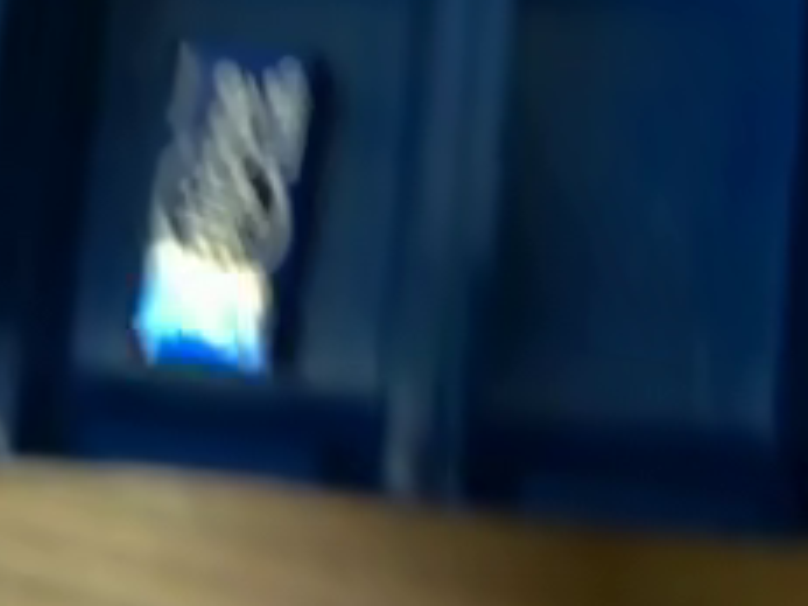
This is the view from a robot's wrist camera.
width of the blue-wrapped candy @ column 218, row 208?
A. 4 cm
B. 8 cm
A. 4 cm
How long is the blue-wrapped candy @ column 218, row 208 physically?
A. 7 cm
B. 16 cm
A. 7 cm
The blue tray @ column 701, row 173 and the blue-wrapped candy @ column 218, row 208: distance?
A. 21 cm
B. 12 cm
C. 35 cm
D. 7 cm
B. 12 cm
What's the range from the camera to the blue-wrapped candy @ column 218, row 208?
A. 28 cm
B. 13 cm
A. 28 cm
